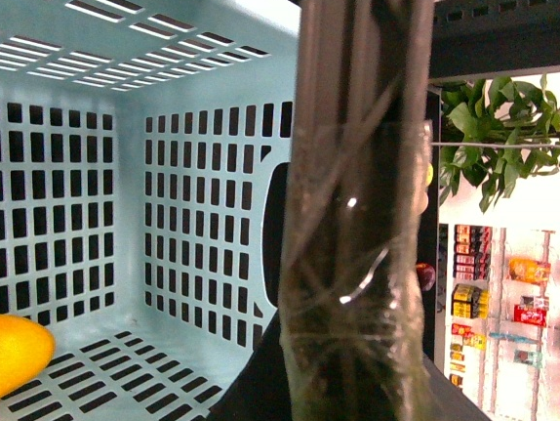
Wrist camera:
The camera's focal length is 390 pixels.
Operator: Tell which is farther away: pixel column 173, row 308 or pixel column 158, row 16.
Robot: Pixel column 173, row 308
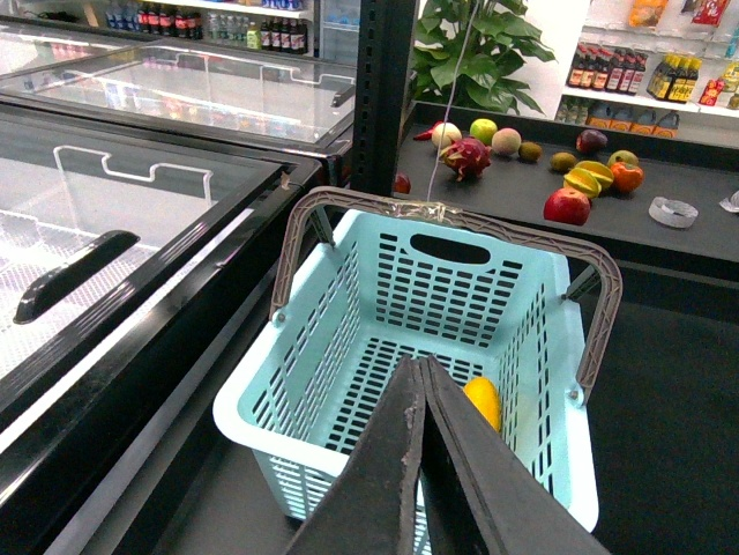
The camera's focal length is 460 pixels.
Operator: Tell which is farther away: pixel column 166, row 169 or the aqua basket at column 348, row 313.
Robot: Pixel column 166, row 169
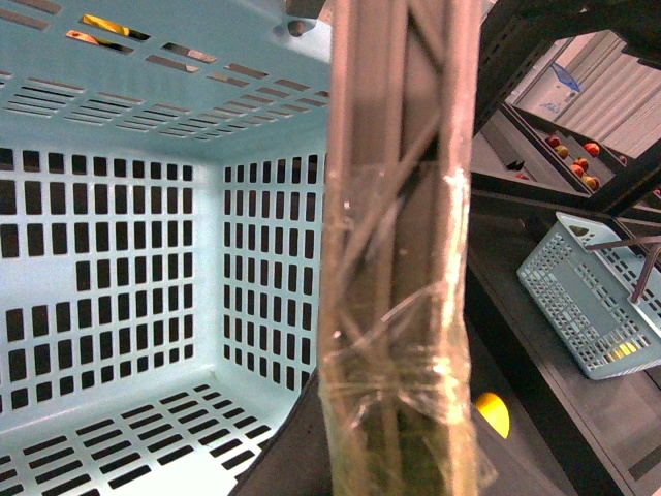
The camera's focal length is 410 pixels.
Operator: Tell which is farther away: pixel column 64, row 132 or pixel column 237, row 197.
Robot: Pixel column 237, row 197
